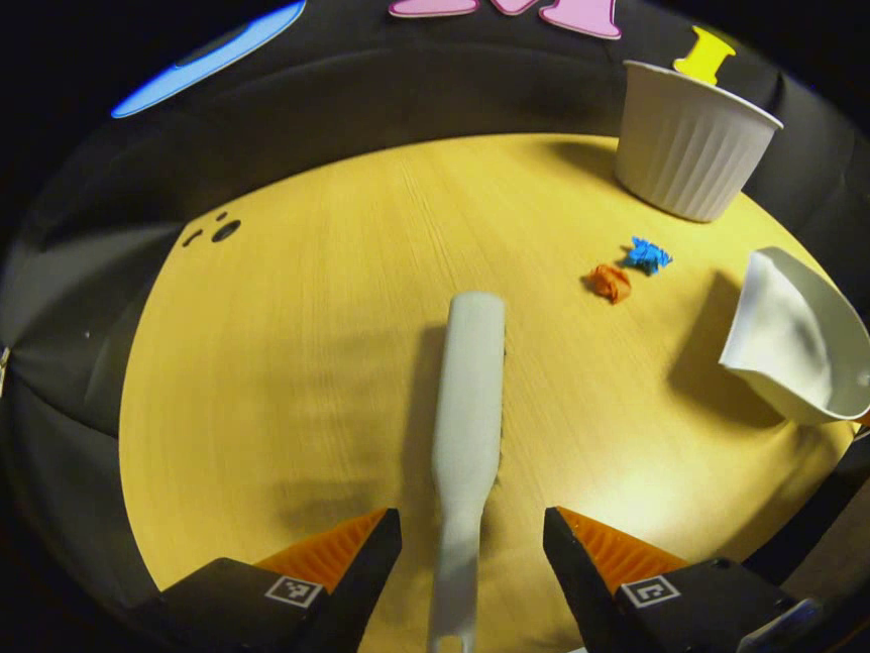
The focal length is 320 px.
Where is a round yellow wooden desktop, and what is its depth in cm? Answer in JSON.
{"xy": [295, 353], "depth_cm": 21.7}
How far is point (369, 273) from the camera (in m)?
0.24
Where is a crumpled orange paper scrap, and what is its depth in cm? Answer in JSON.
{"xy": [611, 282], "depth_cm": 21.8}
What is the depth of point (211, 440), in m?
0.19
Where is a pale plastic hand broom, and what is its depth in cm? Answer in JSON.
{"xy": [466, 424], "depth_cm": 13.8}
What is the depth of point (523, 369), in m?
0.20
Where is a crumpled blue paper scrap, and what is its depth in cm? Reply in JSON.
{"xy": [648, 255], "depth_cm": 22.9}
